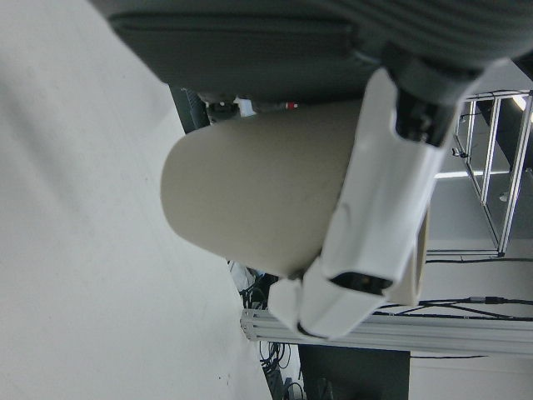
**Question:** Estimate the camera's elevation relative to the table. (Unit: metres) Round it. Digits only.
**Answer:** 0.28

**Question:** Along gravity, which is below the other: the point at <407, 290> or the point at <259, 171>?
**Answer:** point at <259, 171>

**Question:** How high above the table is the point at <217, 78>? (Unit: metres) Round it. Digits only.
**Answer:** 0.24

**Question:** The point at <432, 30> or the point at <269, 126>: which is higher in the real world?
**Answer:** point at <432, 30>

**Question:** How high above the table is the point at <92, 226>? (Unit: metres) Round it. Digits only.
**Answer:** 0.00

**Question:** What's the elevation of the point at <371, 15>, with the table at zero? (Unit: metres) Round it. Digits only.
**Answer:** 0.28

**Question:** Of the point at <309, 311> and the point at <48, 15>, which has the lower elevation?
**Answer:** point at <48, 15>

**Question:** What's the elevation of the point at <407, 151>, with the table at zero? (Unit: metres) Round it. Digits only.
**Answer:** 0.28

